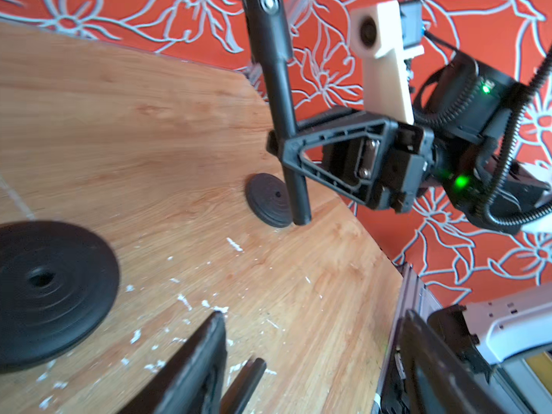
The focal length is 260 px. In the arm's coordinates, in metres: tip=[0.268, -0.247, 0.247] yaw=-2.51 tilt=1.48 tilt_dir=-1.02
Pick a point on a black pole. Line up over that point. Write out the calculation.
Black pole: pixel (280, 85)
Where the gripper would land: below the picture
Error right in the picture ≈ -0.046 m
Error up in the picture ≈ 0.123 m
Picture right, in the arm's axes = (cos(yaw), sin(yaw)) = (cos(-2.51), sin(-2.51)) = (-0.807, -0.590)
Picture up, in the arm's axes = (-sin(yaw), cos(yaw)) = (0.590, -0.807)
Move = error right × picture right + error up × picture up = -0.046 × (-0.807, -0.590) + 0.123 × (0.590, -0.807) = (0.110, -0.072) m
Target = tip + move = (0.268, -0.247) + (0.110, -0.072) = (0.378, -0.319) m
Length of the move = √(0.110² + (-0.072)²) = 0.131 m
Lined up before moving (within 0.02 m)? 0.131 ≥ 0.02, so no
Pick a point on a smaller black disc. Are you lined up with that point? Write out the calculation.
Smaller black disc: pixel (269, 201)
Where the gripper would land: below the picture
Error right in the picture ≈ 0.062 m
Error up in the picture ≈ 0.312 m
Picture right, in the arm's axes = (cos(yaw), sin(yaw)) = (cos(-2.51), sin(-2.51)) = (-0.807, -0.590)
Picture up, in the arm's axes = (-sin(yaw), cos(yaw)) = (0.590, -0.807)
Move = error right × picture right + error up × picture up = 0.062 × (-0.807, -0.590) + 0.312 × (0.590, -0.807) = (0.134, -0.288) m
Target = tip + move = (0.268, -0.247) + (0.134, -0.288) = (0.402, -0.535) m
Length of the move = √(0.134² + (-0.288)²) = 0.318 m
Lined up (within 0.02 m)? 0.318 ≥ 0.02, so no
